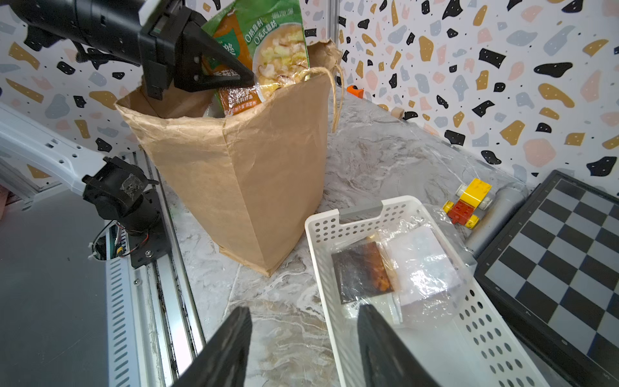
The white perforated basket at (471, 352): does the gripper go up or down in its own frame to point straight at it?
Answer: down
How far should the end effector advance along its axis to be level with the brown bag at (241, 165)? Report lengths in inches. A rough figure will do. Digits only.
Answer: 6
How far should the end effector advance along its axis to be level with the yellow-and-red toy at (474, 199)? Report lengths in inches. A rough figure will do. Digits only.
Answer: 12
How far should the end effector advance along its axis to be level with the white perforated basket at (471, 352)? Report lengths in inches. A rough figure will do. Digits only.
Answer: 5
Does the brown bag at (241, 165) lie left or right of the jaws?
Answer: left
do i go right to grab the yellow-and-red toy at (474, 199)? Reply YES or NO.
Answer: YES
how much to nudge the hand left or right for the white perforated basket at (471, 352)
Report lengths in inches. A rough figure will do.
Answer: right: 9
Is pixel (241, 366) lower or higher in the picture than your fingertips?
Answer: lower
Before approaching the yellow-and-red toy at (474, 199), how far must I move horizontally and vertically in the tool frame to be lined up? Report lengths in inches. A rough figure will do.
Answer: right: 12, down: 4
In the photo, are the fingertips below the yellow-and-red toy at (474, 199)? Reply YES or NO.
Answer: YES
